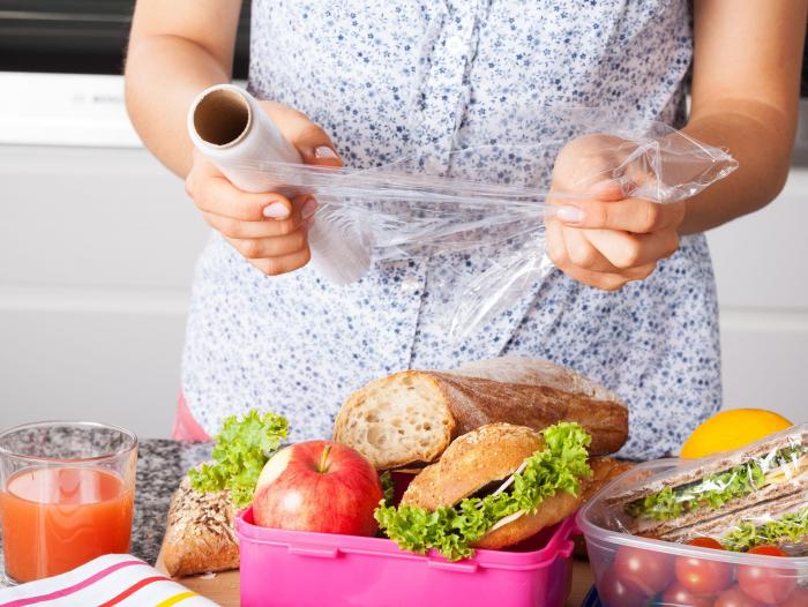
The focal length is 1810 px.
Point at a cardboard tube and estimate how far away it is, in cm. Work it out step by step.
Location: (257, 144)
Edge pixels: (202, 91), (359, 276)
Span in the image = sqrt((359 - 202)^2 + (276 - 91)^2) = 243 px
Real span ≈ 15.3 cm
Distance = focal length * real span / span in the image = 1810 * 15.3 / 243 = 114.0 cm
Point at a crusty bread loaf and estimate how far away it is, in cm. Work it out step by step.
Location: (468, 407)
Edge pixels: (336, 421), (620, 403)
Span in the image = sqrt((620 - 336)^2 + (421 - 403)^2) = 285 px
Real span ≈ 19.6 cm
Distance = focal length * real span / span in the image = 1810 * 19.6 / 285 = 124.5 cm
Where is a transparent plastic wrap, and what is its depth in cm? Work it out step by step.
Location: (466, 197)
Edge pixels: (236, 184), (734, 165)
Span in the image = sqrt((734 - 236)^2 + (184 - 165)^2) = 498 px
Real span ≈ 36.0 cm
Distance = focal length * real span / span in the image = 1810 * 36.0 / 498 = 130.8 cm
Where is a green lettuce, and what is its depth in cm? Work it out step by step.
Location: (493, 508)
Edge pixels: (398, 545), (590, 441)
Span in the image = sqrt((590 - 398)^2 + (545 - 441)^2) = 218 px
Real span ≈ 13.0 cm
Distance = focal length * real span / span in the image = 1810 * 13.0 / 218 = 107.9 cm
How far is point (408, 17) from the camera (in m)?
1.401
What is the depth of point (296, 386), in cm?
155.9
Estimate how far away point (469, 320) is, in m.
1.406
